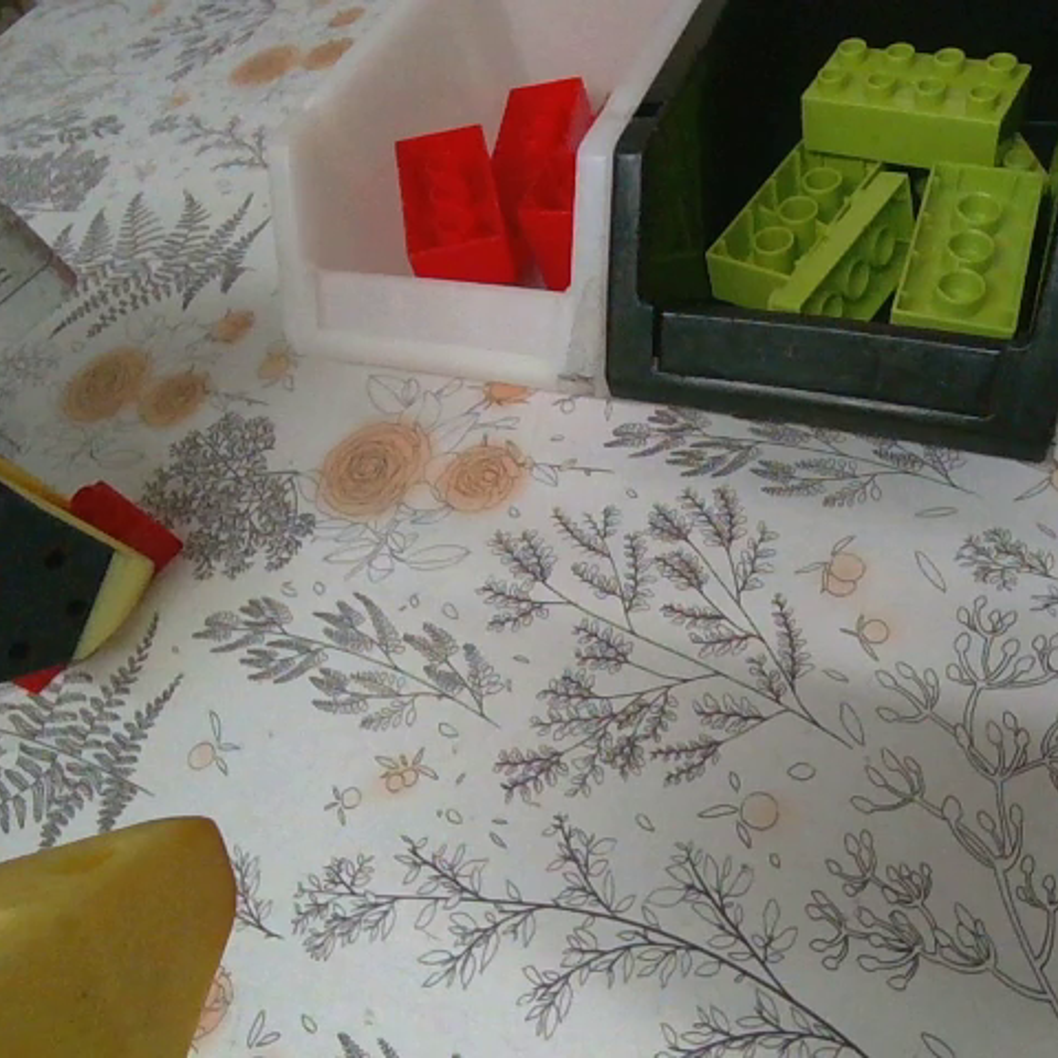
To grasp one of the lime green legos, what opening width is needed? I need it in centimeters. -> 3.7 centimeters
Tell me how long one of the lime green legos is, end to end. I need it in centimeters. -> 6.3 centimeters
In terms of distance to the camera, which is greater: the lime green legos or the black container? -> The lime green legos
